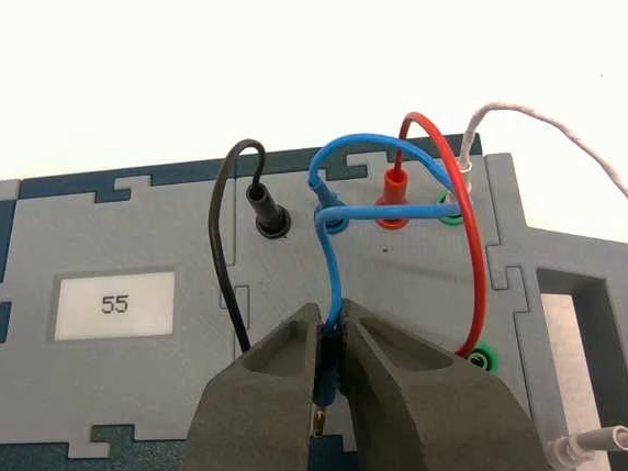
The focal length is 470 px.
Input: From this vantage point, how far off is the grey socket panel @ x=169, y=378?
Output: roughly 0.171 metres
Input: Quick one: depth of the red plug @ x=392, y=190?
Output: roughly 0.157 metres
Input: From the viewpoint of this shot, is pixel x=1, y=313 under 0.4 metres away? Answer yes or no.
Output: yes
